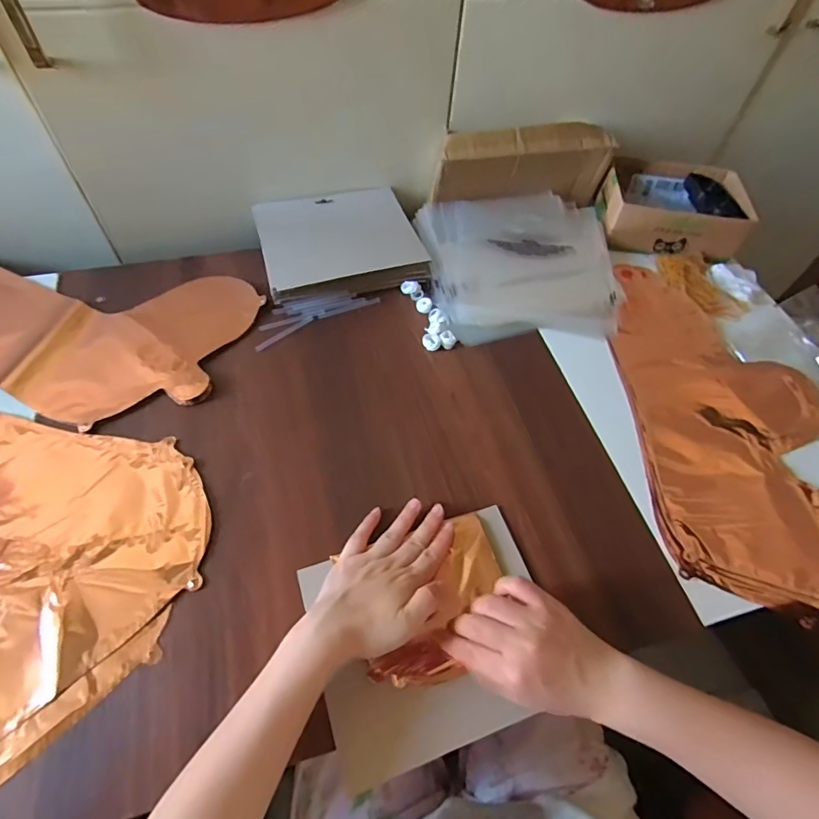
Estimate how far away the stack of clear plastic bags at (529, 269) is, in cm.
63.6
